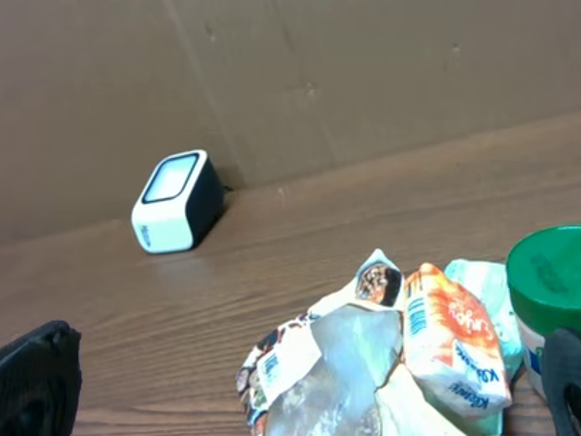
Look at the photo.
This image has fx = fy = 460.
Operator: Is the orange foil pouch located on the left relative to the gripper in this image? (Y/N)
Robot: N.
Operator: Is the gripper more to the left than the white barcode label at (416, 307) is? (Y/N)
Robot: Y.
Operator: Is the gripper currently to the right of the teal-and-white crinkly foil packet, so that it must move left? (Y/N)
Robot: N.
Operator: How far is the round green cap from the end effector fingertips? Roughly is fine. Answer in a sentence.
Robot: The fingertips are 0.19 metres from the round green cap.
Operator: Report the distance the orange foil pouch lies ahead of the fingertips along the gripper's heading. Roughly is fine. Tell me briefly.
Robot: The orange foil pouch: 0.11 metres.
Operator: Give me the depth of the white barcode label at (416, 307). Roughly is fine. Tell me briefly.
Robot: Estimated at 0.27 metres.
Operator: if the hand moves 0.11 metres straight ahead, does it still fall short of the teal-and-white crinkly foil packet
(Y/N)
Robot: Y.
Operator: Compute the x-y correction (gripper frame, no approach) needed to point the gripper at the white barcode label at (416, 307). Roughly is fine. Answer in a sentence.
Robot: To center the white barcode label at (416, 307) on the tool axis, the gripper moves 0.05 metres right and 0.11 metres down.
